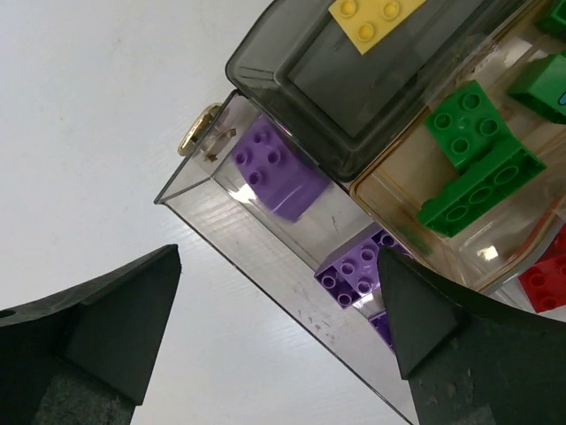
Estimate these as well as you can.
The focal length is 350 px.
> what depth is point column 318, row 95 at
Point column 318, row 95 sits about 8.6 inches away.
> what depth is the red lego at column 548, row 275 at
The red lego at column 548, row 275 sits about 7.9 inches away.
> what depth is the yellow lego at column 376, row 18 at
The yellow lego at column 376, row 18 sits about 7.4 inches away.
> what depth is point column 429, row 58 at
Point column 429, row 58 sits about 7.8 inches away.
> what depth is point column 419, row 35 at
Point column 419, row 35 sits about 7.7 inches away.
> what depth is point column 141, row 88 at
Point column 141, row 88 sits about 9.7 inches away.
